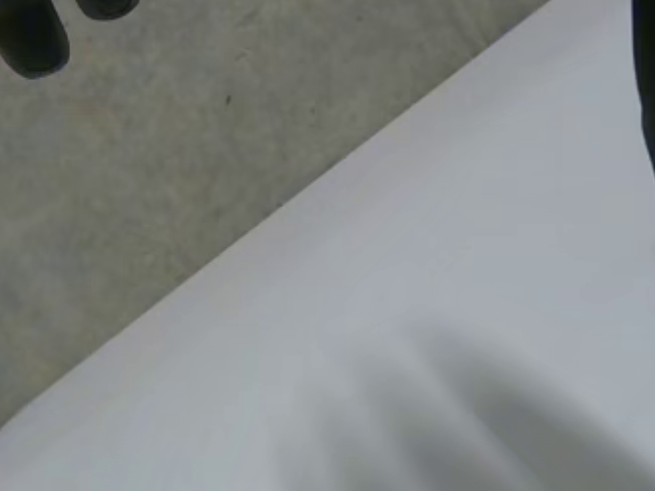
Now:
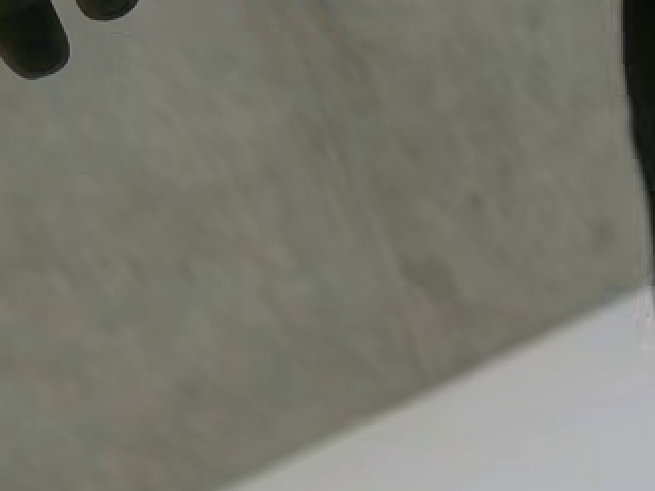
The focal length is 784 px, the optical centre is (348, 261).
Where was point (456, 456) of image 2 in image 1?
[519, 86]
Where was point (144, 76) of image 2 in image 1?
out of view
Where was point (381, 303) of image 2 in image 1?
out of view
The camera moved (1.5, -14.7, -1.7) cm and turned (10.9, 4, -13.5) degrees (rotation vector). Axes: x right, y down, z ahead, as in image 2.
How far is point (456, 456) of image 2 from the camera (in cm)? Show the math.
Match in image 1: (519, 86)
Lens distortion: small
With the camera's turn undone = (519, 86) rotated by (-10.9, -4, 13.5) degrees = (478, 275)
Parallax in y = 275 - 456 = -181 px
Pixels from centre = 275 - 261 = 14 px
Depth = (focal length · move down - pixels from centre · move ahead) / parallax = (784 · (-14.7) - 14 · (-1.7)) / (-181) = (-11524.8 - (-23.8)) / (-181) = -11501 / (-181) = 63.5 cm
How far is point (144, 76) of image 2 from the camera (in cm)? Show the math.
Match in image 1: out of view, so can't triangulate
Depth ≈ 64.2 cm
